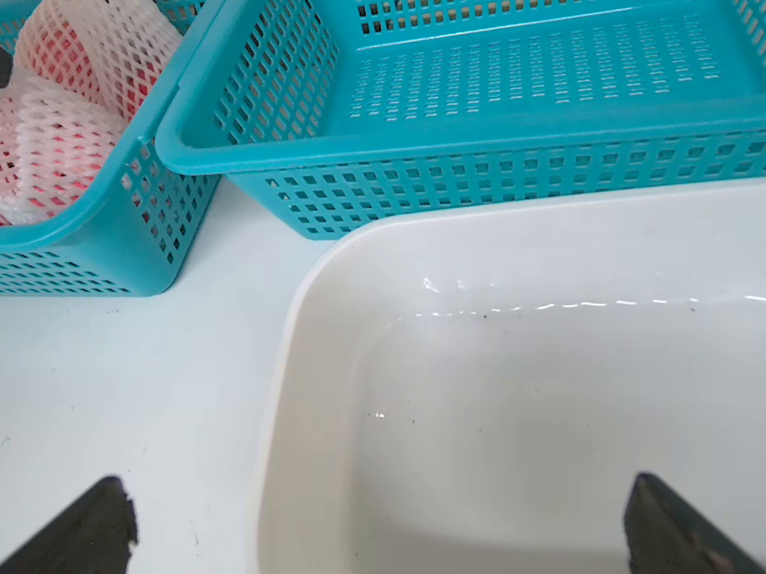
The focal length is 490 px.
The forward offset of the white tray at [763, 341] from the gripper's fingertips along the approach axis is 112 mm.
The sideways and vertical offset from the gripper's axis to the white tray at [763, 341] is 172 mm right and 52 mm down.
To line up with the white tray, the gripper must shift right.
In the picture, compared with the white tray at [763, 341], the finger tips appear lower.
